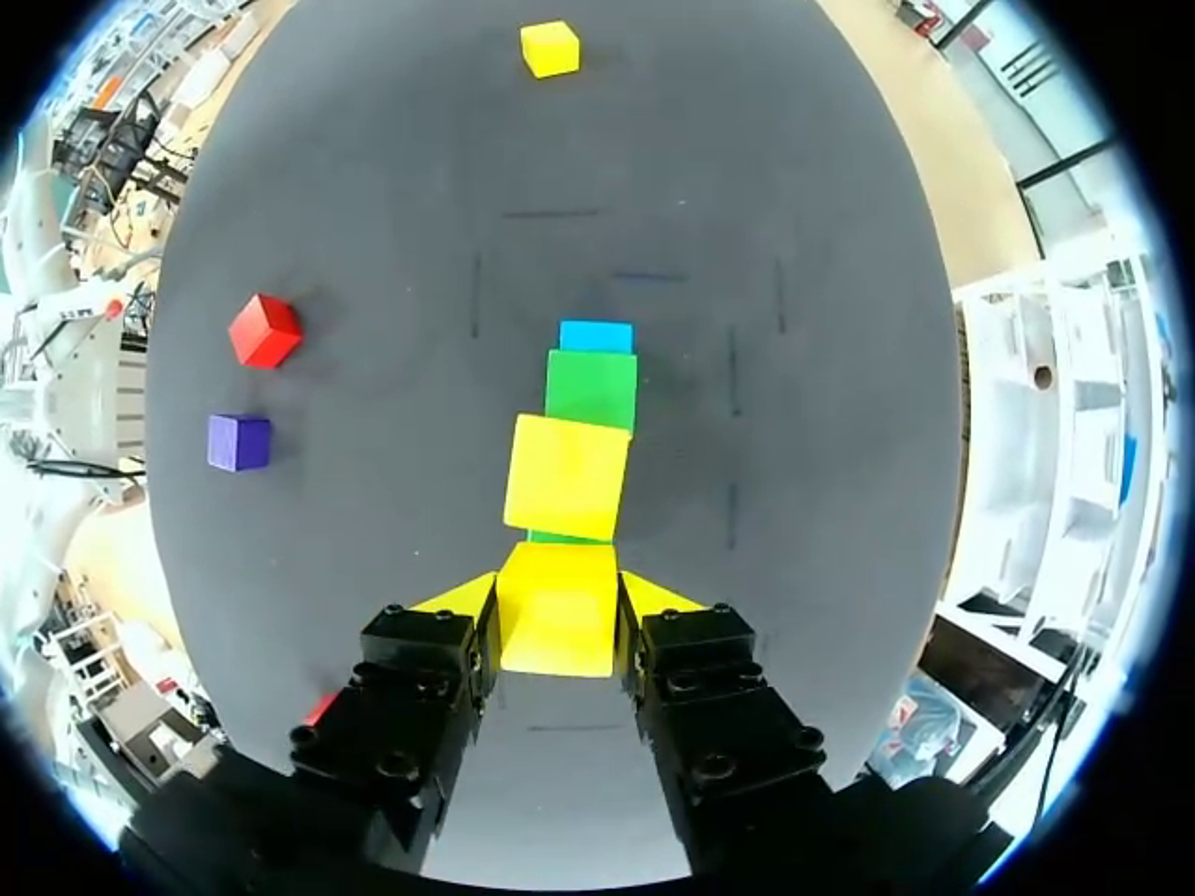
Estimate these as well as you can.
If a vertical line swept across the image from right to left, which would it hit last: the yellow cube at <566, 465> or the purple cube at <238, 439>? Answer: the purple cube
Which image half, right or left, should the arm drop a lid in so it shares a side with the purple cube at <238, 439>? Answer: left
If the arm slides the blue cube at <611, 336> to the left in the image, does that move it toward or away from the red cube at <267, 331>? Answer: toward
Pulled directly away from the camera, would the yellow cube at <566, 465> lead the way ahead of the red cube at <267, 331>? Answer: no
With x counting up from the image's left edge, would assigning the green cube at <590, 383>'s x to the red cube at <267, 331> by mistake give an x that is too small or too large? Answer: too large
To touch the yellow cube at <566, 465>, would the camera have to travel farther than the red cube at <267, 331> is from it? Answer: no
